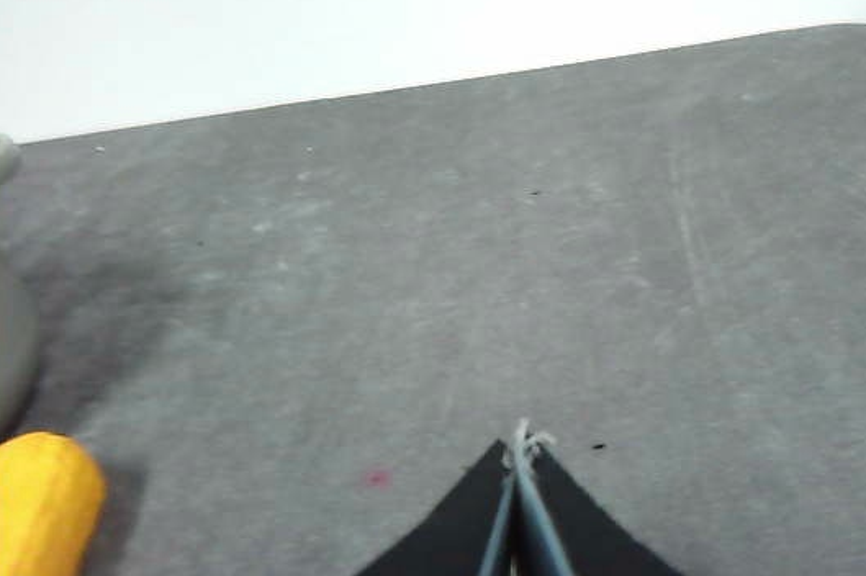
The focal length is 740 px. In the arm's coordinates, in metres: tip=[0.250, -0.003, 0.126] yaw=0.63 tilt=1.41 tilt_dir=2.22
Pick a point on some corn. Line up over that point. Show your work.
Corn: at (35, 552)
Going straight down, the gripper lands: below the image
Error right in the image ≈ -0.172 m
Error up in the image ≈ 0.070 m
Image right, in the arm's axes = (cos(yaw), sin(yaw)) = (cos(0.63), sin(0.63)) = (0.808, 0.589)
Image up, in the arm's axes = (-sin(yaw), cos(yaw)) = (-0.589, 0.808)
Move = error right * image right + error up * image up = -0.172 * (0.808, 0.589) + 0.070 * (-0.589, 0.808) = (-0.180, -0.045) m
Goal = tip + move = (0.250, -0.003) + (-0.180, -0.045) = (0.070, -0.048) m
Length of the move = sqrt((-0.180)^2 + (-0.045)^2) = 0.186 m
Already lined up (within 0.02 m)? 0.186 >= 0.02, so no
